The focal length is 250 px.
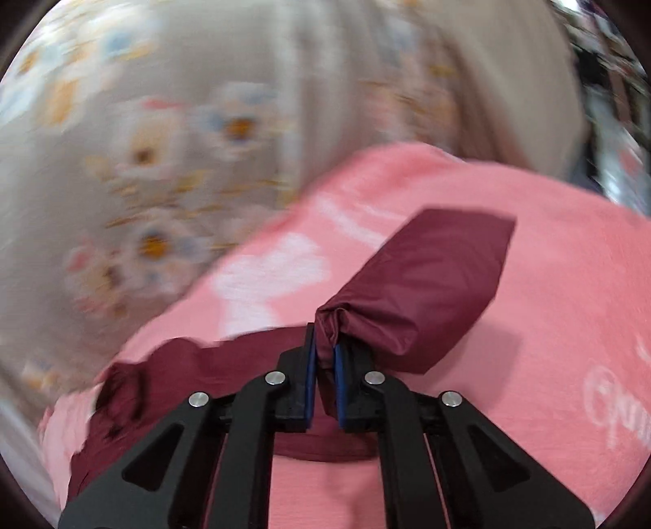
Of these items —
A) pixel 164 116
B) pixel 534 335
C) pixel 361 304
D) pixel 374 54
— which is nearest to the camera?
pixel 361 304

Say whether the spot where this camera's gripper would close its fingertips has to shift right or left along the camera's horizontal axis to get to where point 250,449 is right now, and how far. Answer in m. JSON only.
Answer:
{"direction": "left", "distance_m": 0.019}

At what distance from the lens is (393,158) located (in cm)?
50.5

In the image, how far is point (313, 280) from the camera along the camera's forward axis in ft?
1.214

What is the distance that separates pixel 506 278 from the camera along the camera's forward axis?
210mm

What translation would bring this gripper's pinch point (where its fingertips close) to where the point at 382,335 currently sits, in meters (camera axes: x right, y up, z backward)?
(0.021, 0.009, 0.036)

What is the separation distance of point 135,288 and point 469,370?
62.0 cm

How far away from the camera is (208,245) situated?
522 mm

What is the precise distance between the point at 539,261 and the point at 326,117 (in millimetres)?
475

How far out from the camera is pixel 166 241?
1.503 feet

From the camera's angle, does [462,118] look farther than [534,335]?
Yes

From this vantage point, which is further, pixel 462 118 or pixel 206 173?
pixel 462 118

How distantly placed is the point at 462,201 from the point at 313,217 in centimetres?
29.9

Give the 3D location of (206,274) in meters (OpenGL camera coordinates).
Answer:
(-0.282, -0.025, -0.547)

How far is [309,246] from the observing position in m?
0.464

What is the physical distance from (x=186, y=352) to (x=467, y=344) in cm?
38.8

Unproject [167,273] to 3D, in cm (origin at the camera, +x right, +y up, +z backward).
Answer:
(-36.0, -2.2, -49.0)

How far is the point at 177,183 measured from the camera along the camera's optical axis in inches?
16.48

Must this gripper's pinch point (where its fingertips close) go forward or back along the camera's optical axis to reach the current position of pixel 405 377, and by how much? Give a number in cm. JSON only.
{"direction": "forward", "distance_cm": 6.5}

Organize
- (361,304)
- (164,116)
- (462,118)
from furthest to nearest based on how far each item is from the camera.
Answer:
(462,118)
(164,116)
(361,304)

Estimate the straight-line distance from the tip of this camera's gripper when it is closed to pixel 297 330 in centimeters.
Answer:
16.2

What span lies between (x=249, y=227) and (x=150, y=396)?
0.414 metres

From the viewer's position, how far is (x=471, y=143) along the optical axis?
1.745 feet

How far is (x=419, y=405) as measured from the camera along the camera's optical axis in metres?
0.066

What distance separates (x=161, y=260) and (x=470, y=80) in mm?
830

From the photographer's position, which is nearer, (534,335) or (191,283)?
(534,335)

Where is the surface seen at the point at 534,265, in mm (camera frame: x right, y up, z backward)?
(221, -2, -198)
